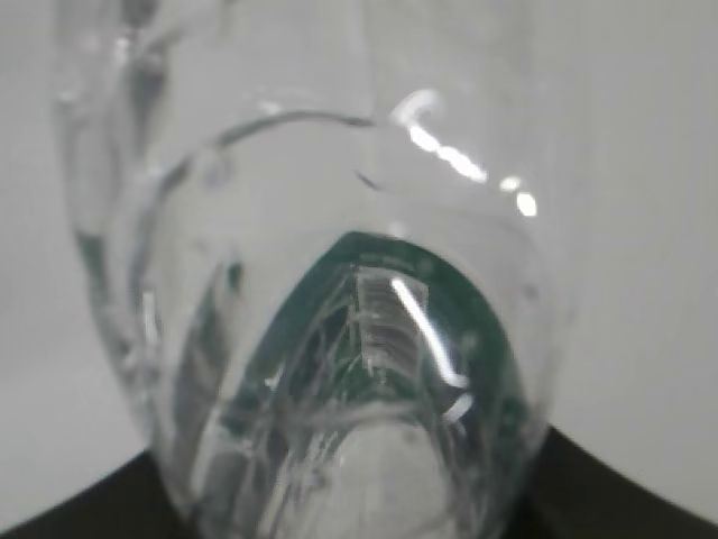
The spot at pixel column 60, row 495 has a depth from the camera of 0.288 m.
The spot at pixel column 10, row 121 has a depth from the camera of 0.232 m.
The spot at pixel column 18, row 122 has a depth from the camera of 0.236 m.
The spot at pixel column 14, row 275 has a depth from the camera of 0.248 m.
